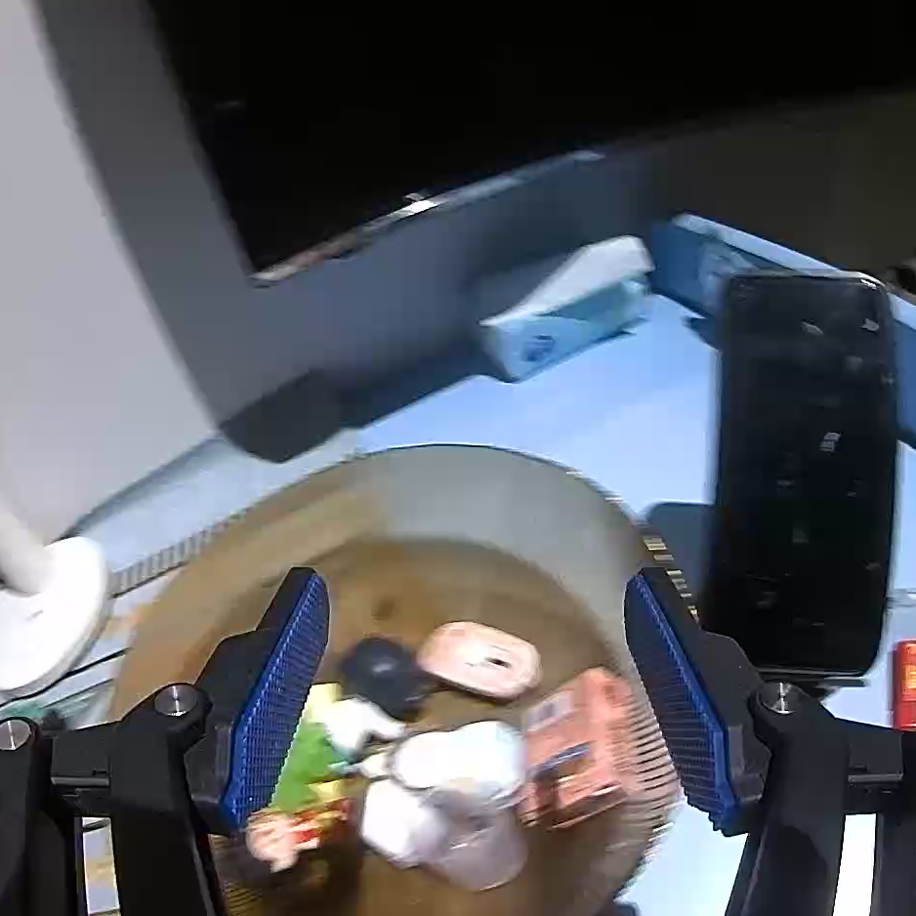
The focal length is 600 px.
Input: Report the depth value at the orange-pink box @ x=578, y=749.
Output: Roughly 0.202 meters from the viewpoint.
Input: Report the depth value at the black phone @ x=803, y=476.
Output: Roughly 0.206 meters from the viewpoint.
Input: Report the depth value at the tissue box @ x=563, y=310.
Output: Roughly 0.459 meters from the viewpoint.
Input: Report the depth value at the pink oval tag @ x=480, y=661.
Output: Roughly 0.275 meters from the viewpoint.
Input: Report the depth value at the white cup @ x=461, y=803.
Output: Roughly 0.214 meters from the viewpoint.
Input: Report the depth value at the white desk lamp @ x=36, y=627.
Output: Roughly 0.368 meters from the viewpoint.
